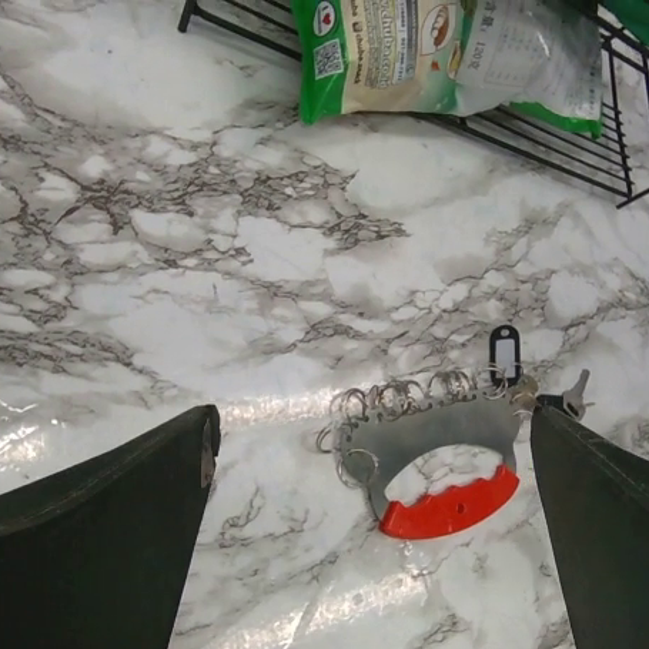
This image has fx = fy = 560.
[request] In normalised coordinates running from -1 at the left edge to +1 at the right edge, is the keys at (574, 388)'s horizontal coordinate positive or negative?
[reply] positive
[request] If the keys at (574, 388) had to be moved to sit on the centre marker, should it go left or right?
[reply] left
